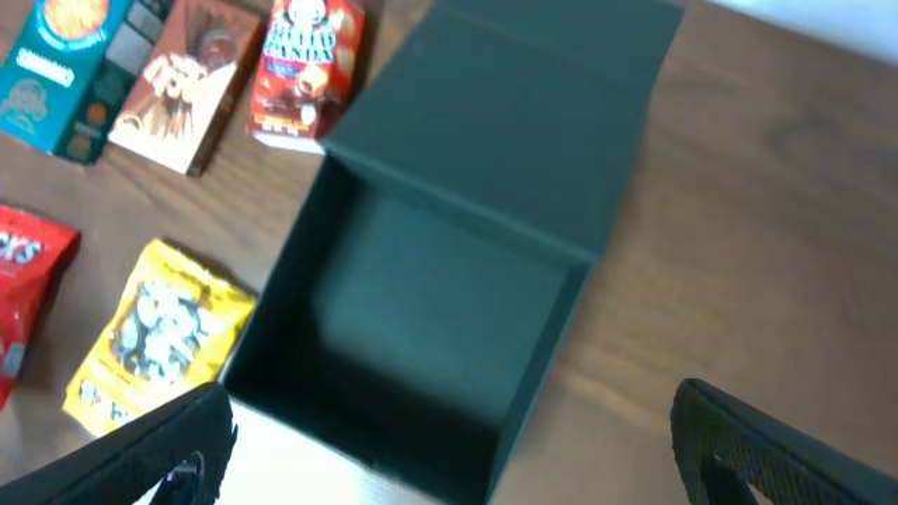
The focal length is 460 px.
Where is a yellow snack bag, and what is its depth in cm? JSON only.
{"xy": [157, 355], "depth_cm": 36.4}
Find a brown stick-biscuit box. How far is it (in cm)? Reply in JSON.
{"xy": [176, 112], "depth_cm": 38.1}
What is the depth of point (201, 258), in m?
0.40
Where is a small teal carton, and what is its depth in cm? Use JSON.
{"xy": [76, 58], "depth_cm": 37.3}
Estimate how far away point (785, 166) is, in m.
0.36
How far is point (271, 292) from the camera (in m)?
0.32
